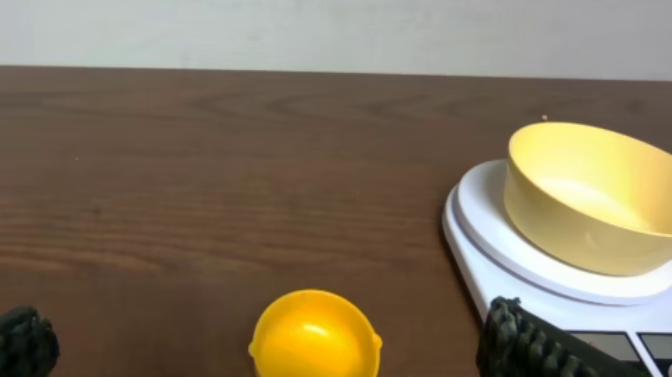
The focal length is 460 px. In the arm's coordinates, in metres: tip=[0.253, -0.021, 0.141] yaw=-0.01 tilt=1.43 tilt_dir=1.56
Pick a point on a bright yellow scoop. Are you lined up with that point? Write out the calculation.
Bright yellow scoop: at (317, 342)
Going straight down, the gripper lands: below the image
Gap right in the image: about 0.035 m
Gap up in the image: about 0.099 m
Image right, in the arm's axes = (cos(yaw), sin(yaw)) = (cos(-0.01), sin(-0.01)) = (1.000, -0.010)
Image up, in the arm's axes = (-sin(yaw), cos(yaw)) = (0.010, 1.000)
Move = gap right * image right + gap up * image up = 0.035 * (1.000, -0.010) + 0.099 * (0.010, 1.000) = (0.036, 0.099) m
New position = tip + move = (0.253, -0.021) + (0.036, 0.099) = (0.289, 0.078) m
Length of the move = sqrt(0.036^2 + 0.099^2) = 0.105 m
Lined up (within 0.02 m)? 0.105 >= 0.02, so no
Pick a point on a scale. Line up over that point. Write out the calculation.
Scale: at (641, 317)
Going straight down, the gripper lands: below the image
Gap right in the image: about 0.224 m
Gap up in the image: about 0.112 m
Image right, in the arm's axes = (cos(yaw), sin(yaw)) = (cos(-0.01), sin(-0.01)) = (1.000, -0.010)
Image up, in the arm's axes = (-sin(yaw), cos(yaw)) = (0.010, 1.000)
Move = gap right * image right + gap up * image up = 0.224 * (1.000, -0.010) + 0.112 * (0.010, 1.000) = (0.225, 0.110) m
New position = tip + move = (0.253, -0.021) + (0.225, 0.110) = (0.478, 0.089) m
Length of the move = sqrt(0.225^2 + 0.110^2) = 0.250 m
Lined up to begin with (within 0.02 m)? 0.250 >= 0.02, so no
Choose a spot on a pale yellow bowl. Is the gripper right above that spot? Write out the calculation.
Pale yellow bowl: at (610, 205)
Going straight down, the gripper lands: below the image
Gap right in the image: about 0.244 m
Gap up in the image: about 0.190 m
Image right, in the arm's axes = (cos(yaw), sin(yaw)) = (cos(-0.01), sin(-0.01)) = (1.000, -0.010)
Image up, in the arm's axes = (-sin(yaw), cos(yaw)) = (0.010, 1.000)
Move = gap right * image right + gap up * image up = 0.244 * (1.000, -0.010) + 0.190 * (0.010, 1.000) = (0.246, 0.188) m
New position = tip + move = (0.253, -0.021) + (0.246, 0.188) = (0.499, 0.167) m
Length of the move = sqrt(0.246^2 + 0.188^2) = 0.310 m
Lined up (within 0.02 m)? 0.310 >= 0.02, so no
